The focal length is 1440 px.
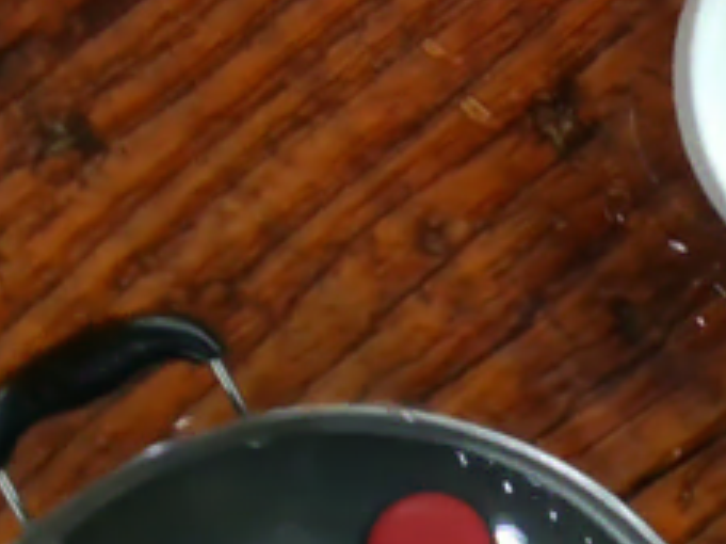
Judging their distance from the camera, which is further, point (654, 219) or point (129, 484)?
point (654, 219)

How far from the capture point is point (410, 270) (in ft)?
1.717

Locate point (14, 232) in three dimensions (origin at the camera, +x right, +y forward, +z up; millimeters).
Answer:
(-121, 511, 14)

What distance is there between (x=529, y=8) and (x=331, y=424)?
0.176m

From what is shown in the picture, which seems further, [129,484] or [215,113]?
[215,113]

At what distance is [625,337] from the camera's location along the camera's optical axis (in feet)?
1.742

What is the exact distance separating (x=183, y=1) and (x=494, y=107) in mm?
117

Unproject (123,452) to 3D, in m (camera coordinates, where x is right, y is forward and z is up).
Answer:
(-0.084, 0.517, -0.064)

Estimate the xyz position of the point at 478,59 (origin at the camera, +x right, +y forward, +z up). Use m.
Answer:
(0.042, 0.520, 0.077)

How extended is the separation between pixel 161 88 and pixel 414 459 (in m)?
0.159

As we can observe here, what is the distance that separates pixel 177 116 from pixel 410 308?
0.108 m

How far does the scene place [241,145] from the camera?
20.30 inches

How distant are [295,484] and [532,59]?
17.4cm

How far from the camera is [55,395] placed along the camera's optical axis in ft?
1.425

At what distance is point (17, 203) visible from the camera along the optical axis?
1.676ft

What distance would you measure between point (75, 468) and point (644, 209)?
0.225 m

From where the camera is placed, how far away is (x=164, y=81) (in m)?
0.512

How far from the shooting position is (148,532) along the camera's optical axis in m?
0.477

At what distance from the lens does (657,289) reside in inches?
20.90

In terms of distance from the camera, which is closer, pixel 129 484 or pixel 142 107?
pixel 129 484

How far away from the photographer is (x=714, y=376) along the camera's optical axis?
21.04 inches
